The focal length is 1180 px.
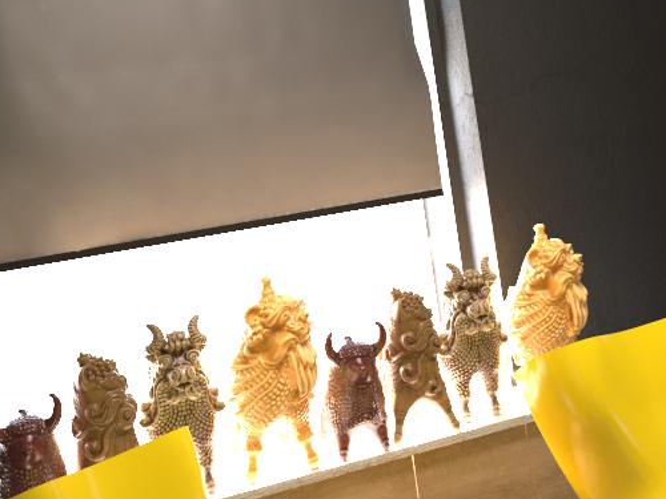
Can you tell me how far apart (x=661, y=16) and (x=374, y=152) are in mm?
1429

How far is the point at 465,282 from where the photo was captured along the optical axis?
13.8 ft

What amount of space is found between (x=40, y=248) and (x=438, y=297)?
1.75 metres

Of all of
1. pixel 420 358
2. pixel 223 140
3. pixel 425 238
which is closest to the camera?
pixel 420 358

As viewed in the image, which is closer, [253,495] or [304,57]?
[253,495]

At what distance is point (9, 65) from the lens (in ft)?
13.7

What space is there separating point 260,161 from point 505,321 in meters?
1.11

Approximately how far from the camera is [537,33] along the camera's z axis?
4.77m

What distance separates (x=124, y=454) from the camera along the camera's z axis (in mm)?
3197

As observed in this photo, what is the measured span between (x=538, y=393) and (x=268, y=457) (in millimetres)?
1064

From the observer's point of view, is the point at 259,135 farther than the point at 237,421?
Yes

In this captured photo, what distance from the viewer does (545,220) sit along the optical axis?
4808 mm

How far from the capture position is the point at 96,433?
3.74 metres

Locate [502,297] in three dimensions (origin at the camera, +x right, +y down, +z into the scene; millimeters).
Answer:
(677, 188, 4745)

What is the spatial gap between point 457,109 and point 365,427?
1412mm

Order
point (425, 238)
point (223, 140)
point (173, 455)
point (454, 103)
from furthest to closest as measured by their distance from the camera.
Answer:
point (425, 238) > point (454, 103) > point (223, 140) > point (173, 455)

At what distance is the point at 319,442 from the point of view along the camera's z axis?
14.3 ft

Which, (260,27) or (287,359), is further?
(260,27)

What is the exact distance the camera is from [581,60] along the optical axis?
191 inches

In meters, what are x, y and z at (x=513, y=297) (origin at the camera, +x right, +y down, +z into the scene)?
(0.66, 0.17, 4.33)

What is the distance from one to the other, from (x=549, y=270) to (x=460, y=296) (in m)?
0.35

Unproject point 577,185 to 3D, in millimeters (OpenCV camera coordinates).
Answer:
(1014, -262, 4862)

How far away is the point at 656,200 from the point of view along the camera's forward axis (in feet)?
16.4
